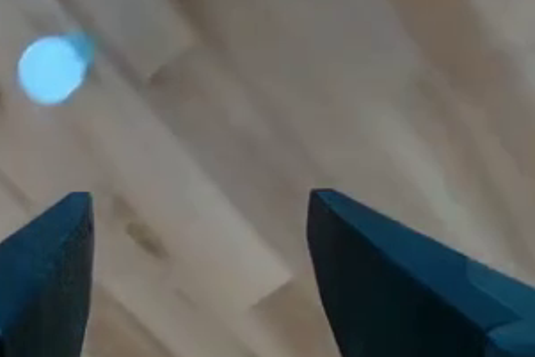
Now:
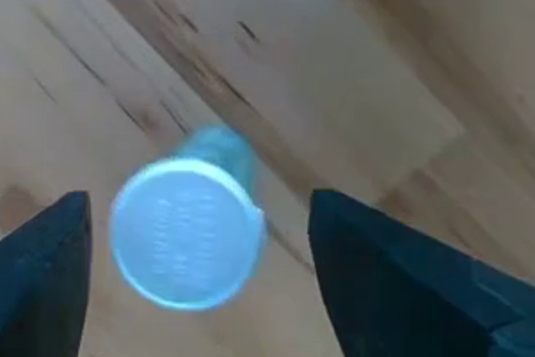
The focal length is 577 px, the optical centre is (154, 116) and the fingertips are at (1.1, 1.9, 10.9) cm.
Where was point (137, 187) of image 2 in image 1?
[31, 50]
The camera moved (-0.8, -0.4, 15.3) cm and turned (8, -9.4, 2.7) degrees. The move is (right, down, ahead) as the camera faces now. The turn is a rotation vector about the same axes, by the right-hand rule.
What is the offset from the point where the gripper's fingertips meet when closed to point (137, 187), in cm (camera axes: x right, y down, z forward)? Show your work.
Same point in image 1: (31, 50)
Lens distortion: small
With the camera's turn undone = (31, 50) rotated by (-8, 9.4, -2.7) degrees = (127, 135)
Disparity in y = 135 - 187 = -52 px
Pixels from centre = 135 - 116 = 19 px
Depth = (focal length * move down - pixels from centre * move ahead) / disparity = (577 * (-0.4) - 19 * 15.3) / (-52) = (-230.8 - 290.7) / (-52) = -521.5 / (-52) = 10.0 cm
Right of the camera = (x - centre x) * depth / focal length = (137 - 154) * 10.0 / 577 = -0.3 cm
Down from the camera = (y - centre y) * depth / focal length = (187 - 116) * 10.0 / 577 = 1.2 cm
Offset = (right, down, depth) - fingertips = (-0.3, 1.2, 10.0) - (1.1, 1.9, 10.9) = (-1.4, -0.7, -0.9) cm
Would closing now pinch that exact spot? yes
